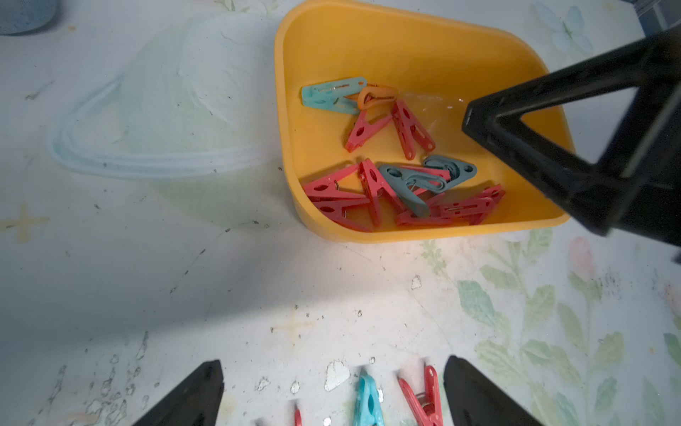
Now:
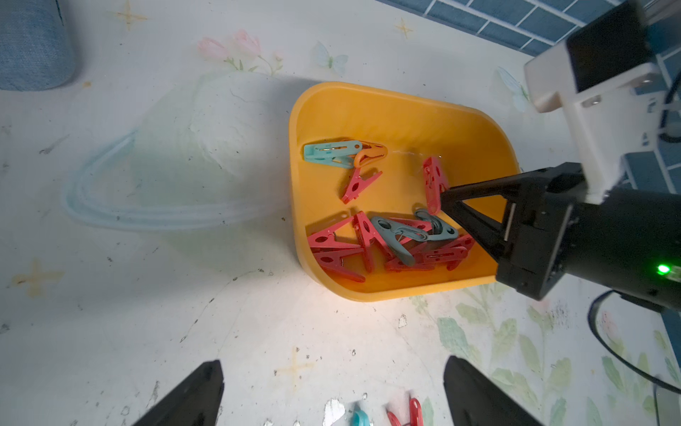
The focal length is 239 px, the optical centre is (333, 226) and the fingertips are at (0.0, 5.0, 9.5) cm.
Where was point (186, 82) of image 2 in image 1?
[173, 25]
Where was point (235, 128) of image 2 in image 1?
[227, 72]
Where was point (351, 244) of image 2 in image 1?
[355, 194]
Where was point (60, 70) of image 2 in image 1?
[39, 8]
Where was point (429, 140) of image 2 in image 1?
[450, 78]
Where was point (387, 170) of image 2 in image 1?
[400, 116]
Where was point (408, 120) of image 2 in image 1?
[421, 49]
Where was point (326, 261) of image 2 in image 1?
[326, 211]
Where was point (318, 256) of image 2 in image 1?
[317, 205]
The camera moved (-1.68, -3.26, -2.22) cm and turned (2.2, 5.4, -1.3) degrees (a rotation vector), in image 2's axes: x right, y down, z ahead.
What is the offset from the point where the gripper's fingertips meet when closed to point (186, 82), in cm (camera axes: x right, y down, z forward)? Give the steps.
In image 1: (173, 25)
Lens distortion: small
With the camera's turn undone = (173, 25) rotated by (-2.2, -5.4, 1.3) degrees = (149, 23)
Shift in y = 23 - 82 = -59 px
Pixels from centre = 23 - 226 = -203 px
Depth = (focal length * move down - pixels from centre * move ahead) / shift = (239 * (-3.26) - (-203) * (-2.22)) / (-59) = (-779.14 - 450.66) / (-59) = -1229.8 / (-59) = 20.8 cm
Right of the camera: about -12.8 cm
Down from the camera: about -11.8 cm
Offset = (right, down, depth) - fingertips = (-12.8, -11.8, 20.8) - (0.0, 5.0, 9.5) = (-12.8, -16.8, 11.3) cm
Between the fingers? no
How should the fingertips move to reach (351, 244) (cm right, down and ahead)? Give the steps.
In image 1: (355, 194)
Lens distortion: small, but non-square pixels can throw off triangulation
Estimated depth: about 22.7 cm
Right of the camera: about 1.7 cm
Down from the camera: about 1.5 cm
Offset = (right, down, depth) - fingertips = (1.7, 1.5, 22.7) - (0.0, 5.0, 9.5) = (1.7, -3.5, 13.2) cm
Between the fingers? no
